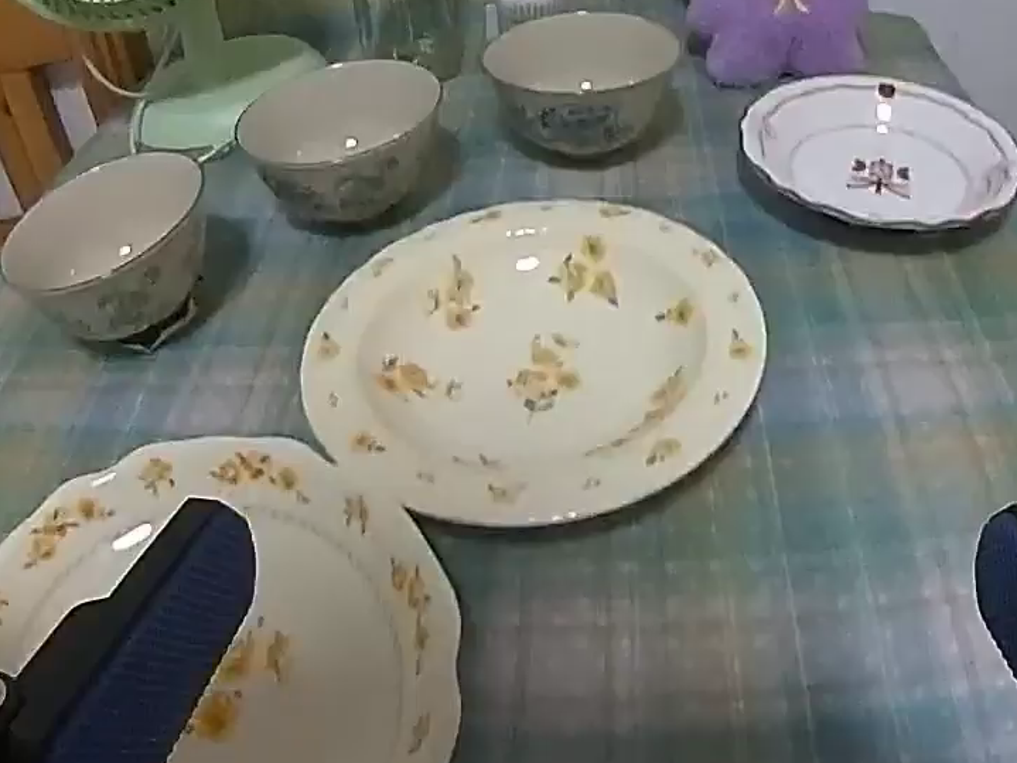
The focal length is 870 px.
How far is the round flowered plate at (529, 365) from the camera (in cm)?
37.4
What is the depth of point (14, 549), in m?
0.28
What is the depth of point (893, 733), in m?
0.26
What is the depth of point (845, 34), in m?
0.62
